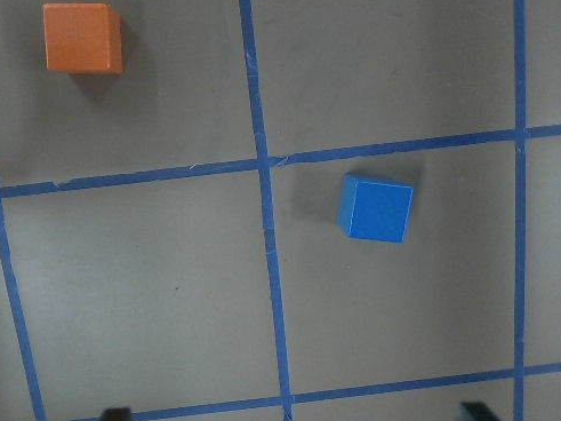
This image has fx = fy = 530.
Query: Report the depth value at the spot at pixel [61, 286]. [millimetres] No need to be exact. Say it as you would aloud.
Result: Four hundred ninety-five millimetres
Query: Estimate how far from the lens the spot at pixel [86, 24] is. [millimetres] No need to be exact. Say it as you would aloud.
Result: Four hundred ten millimetres
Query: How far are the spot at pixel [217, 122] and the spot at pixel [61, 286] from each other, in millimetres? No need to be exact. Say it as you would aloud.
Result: Two hundred fifteen millimetres
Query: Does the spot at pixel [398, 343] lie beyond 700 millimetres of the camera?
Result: No
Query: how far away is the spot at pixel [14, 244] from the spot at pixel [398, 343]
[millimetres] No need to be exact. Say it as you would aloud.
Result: Three hundred eighty-four millimetres
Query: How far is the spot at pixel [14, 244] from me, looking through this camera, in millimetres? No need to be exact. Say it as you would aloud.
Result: Four hundred eighty-four millimetres
